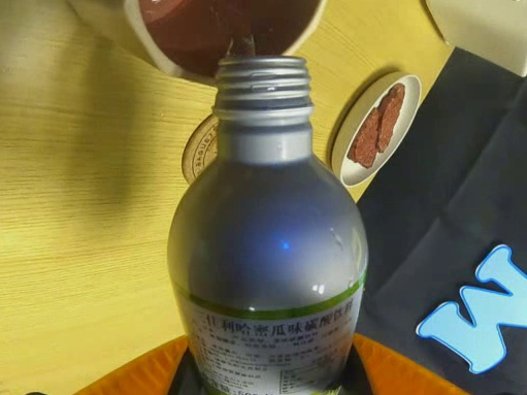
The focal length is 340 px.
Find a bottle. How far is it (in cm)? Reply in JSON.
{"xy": [269, 240], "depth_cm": 8.1}
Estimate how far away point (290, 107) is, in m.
0.083
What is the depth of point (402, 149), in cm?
68.9
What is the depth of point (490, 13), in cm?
26.8
